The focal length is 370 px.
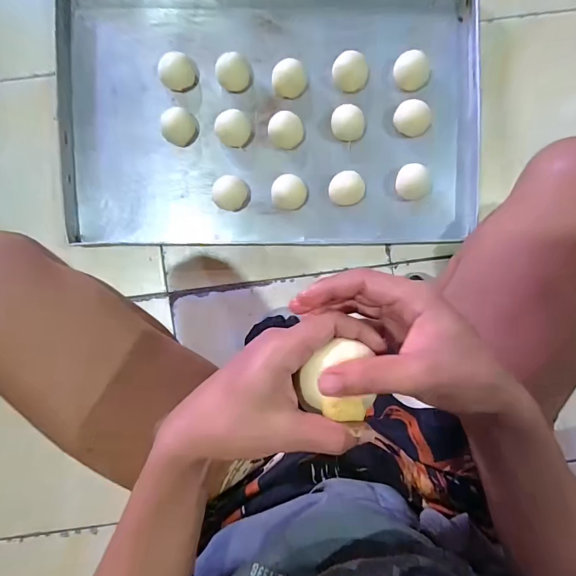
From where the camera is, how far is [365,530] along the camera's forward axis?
0.319 meters

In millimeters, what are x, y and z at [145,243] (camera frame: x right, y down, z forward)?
(-254, -79, 682)

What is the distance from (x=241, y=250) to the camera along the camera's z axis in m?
0.664

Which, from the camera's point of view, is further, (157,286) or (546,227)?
(157,286)

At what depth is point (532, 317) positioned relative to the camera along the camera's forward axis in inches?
10.83

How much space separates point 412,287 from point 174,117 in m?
0.553

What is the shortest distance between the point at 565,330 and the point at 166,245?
0.578 m

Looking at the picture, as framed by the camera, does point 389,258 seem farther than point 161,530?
Yes

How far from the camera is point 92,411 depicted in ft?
1.054

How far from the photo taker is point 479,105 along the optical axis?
0.643 metres

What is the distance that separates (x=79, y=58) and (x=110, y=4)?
0.371 feet

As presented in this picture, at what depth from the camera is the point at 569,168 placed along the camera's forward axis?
0.261m

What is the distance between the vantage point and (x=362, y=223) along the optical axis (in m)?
0.667

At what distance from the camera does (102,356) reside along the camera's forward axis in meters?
0.322

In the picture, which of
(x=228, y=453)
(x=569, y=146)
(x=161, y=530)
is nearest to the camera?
(x=228, y=453)

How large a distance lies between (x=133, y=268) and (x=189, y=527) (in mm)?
516

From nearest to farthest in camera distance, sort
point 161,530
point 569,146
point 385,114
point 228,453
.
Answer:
point 228,453 → point 161,530 → point 569,146 → point 385,114

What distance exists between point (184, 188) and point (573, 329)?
613mm

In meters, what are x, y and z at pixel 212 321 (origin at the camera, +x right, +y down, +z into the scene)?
(-0.135, 0.062, 0.677)

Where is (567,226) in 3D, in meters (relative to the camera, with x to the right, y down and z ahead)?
(0.199, -0.043, 0.258)

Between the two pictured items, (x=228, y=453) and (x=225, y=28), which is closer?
(x=228, y=453)

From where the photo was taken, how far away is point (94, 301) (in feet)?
1.135

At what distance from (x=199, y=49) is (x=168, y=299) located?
1.456 feet
